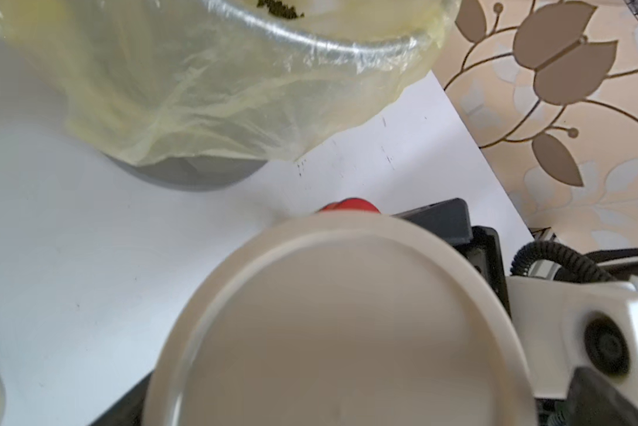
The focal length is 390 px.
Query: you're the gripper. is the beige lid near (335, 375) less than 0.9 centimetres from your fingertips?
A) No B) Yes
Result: A
